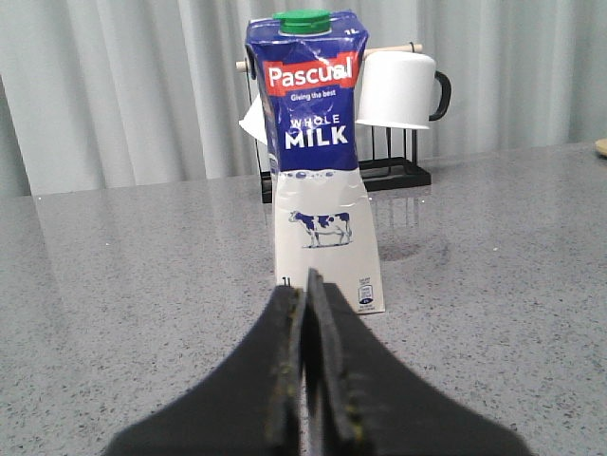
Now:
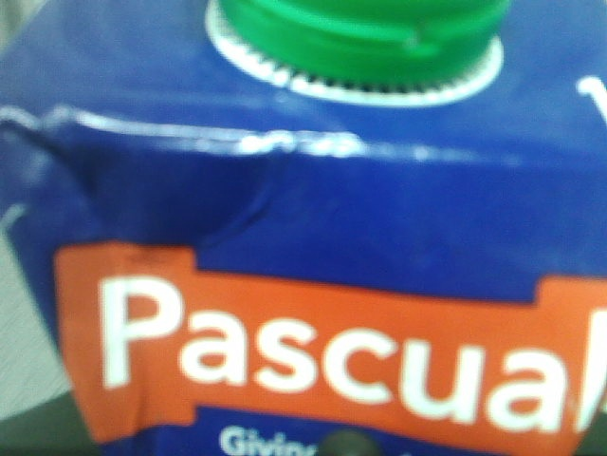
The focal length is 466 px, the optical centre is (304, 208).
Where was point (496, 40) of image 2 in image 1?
out of view
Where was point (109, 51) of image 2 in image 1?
out of view
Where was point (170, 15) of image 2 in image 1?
out of view
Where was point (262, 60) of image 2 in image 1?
out of view
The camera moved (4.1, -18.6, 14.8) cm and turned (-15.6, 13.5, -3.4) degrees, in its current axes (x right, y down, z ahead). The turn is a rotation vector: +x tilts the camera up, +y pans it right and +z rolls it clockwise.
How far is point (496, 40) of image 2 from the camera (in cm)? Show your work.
Match in image 1: out of view, so can't triangulate
Depth by eye ≈ 3.8 cm
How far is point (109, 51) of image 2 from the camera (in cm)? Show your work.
Match in image 1: out of view, so can't triangulate
Depth by eye ≈ 3.5 cm
